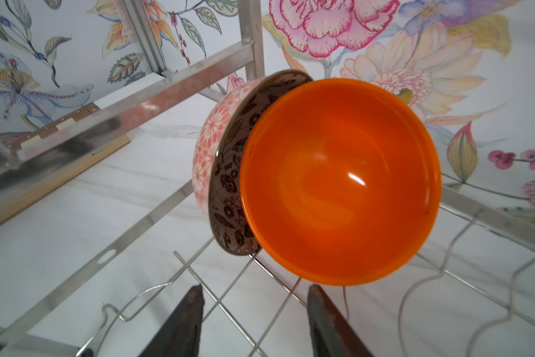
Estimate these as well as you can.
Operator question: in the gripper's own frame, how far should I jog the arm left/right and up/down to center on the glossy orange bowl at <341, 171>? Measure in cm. 5.8 cm to the right, 2.8 cm up
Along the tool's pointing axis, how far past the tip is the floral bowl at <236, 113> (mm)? 34 mm
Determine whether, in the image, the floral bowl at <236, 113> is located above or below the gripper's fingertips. above
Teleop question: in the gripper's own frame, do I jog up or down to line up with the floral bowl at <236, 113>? up
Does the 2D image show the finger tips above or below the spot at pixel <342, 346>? above
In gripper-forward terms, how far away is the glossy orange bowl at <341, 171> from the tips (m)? 0.068 m
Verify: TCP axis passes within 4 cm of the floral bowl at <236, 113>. no
